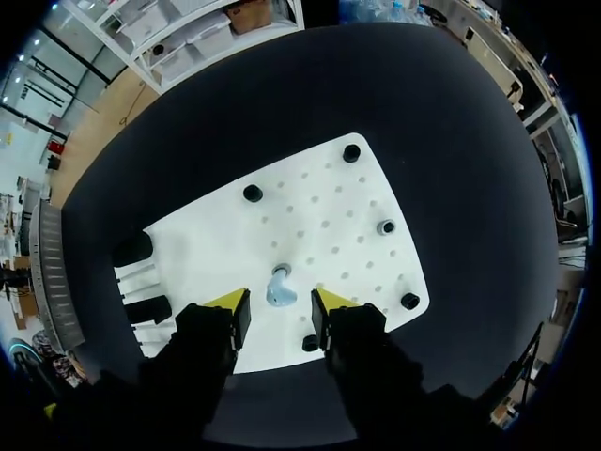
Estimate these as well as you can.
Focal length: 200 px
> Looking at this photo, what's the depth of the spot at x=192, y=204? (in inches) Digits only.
6
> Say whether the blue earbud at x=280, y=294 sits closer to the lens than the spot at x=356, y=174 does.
yep
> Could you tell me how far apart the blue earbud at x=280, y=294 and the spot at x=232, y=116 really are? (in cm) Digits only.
16
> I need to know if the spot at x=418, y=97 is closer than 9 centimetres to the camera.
nope
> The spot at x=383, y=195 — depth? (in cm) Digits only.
14
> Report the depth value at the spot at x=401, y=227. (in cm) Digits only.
13
